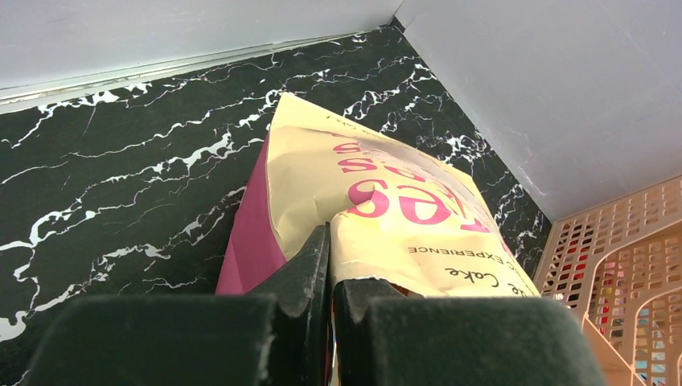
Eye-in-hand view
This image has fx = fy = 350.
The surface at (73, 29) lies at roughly 31.4 cm from the camera.
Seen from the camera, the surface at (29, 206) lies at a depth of 26.4 cm.
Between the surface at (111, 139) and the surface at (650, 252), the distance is 72.7 cm.
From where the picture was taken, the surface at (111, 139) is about 31.5 cm away.
